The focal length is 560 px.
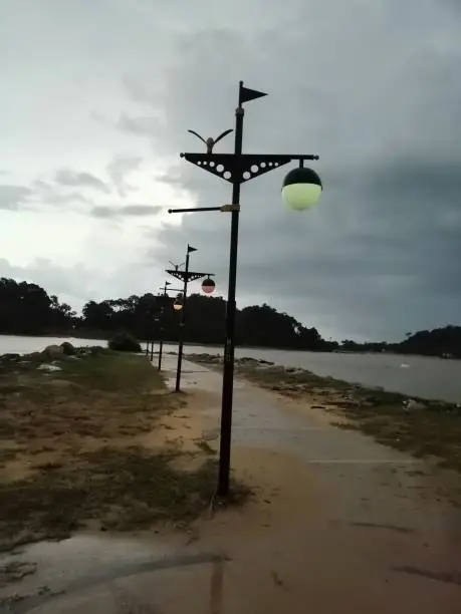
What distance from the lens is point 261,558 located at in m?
4.80

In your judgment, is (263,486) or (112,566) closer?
(112,566)

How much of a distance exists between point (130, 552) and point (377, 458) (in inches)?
232

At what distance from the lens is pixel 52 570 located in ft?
14.2

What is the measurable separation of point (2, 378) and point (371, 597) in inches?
828

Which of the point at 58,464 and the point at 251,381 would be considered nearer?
the point at 58,464

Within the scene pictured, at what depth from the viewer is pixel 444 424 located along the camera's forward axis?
15477 mm

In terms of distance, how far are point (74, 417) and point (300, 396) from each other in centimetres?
1266

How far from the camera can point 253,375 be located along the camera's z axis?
39.0 metres

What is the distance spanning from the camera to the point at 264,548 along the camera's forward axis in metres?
5.05

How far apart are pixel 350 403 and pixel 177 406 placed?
27.1ft

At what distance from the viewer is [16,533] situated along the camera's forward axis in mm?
5145

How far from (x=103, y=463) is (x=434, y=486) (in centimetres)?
473

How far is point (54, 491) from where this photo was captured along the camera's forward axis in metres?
6.56

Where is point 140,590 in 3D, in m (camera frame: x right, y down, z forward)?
(-0.66, 2.08, 4.09)

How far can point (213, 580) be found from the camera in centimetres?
432

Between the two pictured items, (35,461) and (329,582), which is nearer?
(329,582)

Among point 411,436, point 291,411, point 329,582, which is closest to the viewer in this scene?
point 329,582

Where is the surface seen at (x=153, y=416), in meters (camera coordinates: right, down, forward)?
(-1.87, 2.66, 13.50)

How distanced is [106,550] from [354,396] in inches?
840

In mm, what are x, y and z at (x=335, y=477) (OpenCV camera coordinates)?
(1523, 2459, 8062)

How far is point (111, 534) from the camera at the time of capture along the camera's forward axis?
5.25 m

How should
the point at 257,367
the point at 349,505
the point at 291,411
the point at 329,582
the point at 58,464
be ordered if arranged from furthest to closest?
the point at 257,367
the point at 291,411
the point at 58,464
the point at 349,505
the point at 329,582
